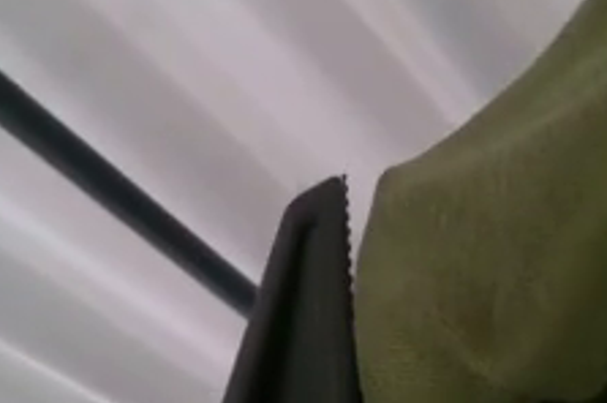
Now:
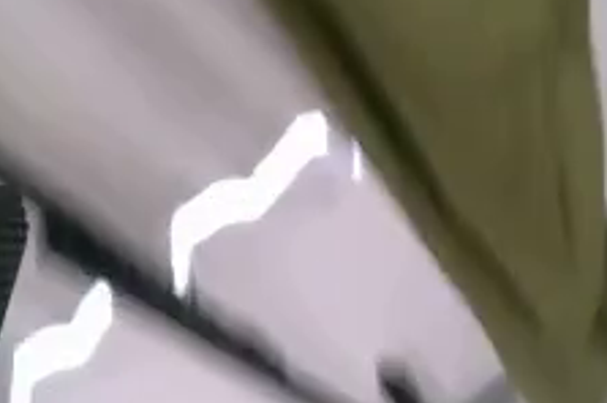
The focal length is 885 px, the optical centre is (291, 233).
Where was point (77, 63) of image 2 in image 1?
[341, 150]
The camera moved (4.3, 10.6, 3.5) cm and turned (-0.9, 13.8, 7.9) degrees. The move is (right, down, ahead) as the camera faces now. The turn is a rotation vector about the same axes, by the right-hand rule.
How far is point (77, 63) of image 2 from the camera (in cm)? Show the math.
In image 1: (341, 150)
Lens distortion: small
Corrected for the turn = (341, 150) rotated by (0.9, -13.8, -7.9) degrees = (113, 143)
Disparity in y = 143 - 63 = 80 px
Pixels from centre = 143 - 233 = -90 px
Depth = (focal length × move down - pixels from centre × move ahead) / disparity = (885 × 10.6 - (-90) × 3.5) / 80 = (9381 - (-315)) / 80 = 9696 / 80 = 121.2 cm
